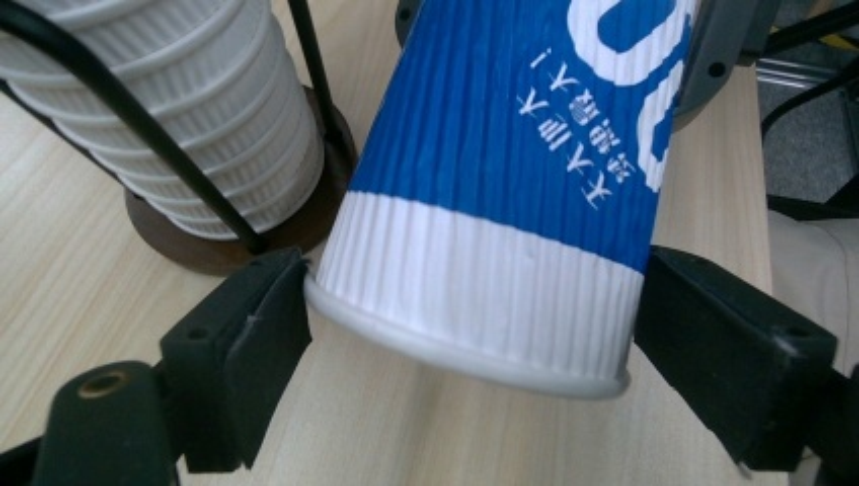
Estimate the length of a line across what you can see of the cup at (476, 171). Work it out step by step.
Physical size ≈ 5.3 cm
Edges: (366, 152), (655, 203)
Size in the image = √((655 - 366)² + (203 - 152)²) = 293 px
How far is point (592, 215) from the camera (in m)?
0.073
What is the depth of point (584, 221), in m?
0.073
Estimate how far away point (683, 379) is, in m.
0.075
